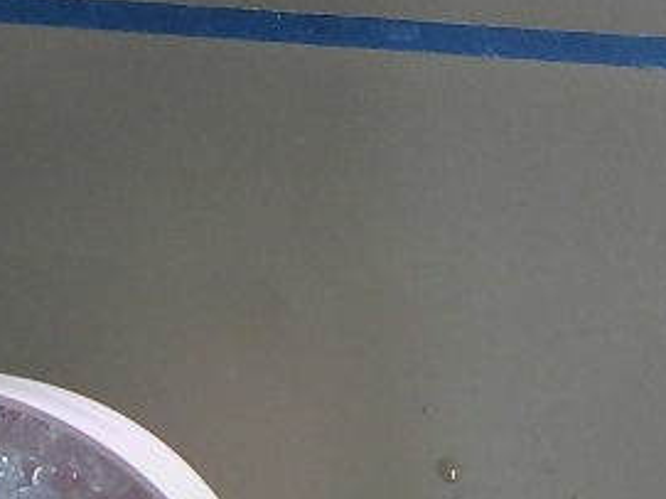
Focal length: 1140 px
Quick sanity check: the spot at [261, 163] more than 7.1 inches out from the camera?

Yes.

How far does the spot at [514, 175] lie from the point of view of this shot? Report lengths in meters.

0.367

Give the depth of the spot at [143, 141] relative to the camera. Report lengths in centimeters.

38.3

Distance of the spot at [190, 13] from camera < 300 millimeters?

No.

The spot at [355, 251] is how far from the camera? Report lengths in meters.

0.377

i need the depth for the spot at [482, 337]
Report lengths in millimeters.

374

